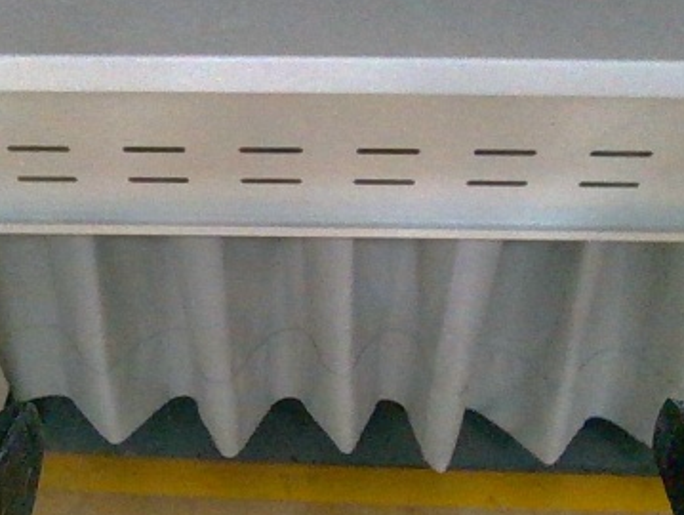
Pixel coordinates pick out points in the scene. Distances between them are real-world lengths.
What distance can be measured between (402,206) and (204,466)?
0.399m

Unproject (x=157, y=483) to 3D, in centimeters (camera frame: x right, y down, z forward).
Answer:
(-20.1, 24.5, 81.2)

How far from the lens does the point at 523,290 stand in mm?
763

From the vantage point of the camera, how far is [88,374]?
74.6cm

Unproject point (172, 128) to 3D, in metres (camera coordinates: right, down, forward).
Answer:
(-0.127, -0.097, 0.561)

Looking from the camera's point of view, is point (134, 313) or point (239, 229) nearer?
point (239, 229)

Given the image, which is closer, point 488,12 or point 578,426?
point 488,12

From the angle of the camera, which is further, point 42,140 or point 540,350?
point 540,350

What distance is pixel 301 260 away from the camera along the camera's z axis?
0.715m

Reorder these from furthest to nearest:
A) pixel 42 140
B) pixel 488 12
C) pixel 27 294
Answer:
1. pixel 27 294
2. pixel 42 140
3. pixel 488 12

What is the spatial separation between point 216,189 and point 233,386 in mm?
244

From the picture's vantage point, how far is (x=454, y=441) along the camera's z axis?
31.06 inches

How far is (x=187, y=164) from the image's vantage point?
58.4 cm

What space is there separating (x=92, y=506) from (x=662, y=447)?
0.780m

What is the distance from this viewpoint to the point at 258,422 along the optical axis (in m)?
0.803

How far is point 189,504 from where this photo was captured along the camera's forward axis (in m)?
0.793

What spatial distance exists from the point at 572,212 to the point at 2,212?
463 millimetres

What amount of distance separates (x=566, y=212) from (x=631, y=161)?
0.063m

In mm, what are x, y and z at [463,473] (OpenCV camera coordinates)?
(132, 236, 850)

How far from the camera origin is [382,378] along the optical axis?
78.3 centimetres

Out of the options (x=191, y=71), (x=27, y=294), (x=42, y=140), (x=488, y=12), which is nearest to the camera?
(x=191, y=71)

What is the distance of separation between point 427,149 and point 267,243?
193mm

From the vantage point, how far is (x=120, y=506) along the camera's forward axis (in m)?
0.784
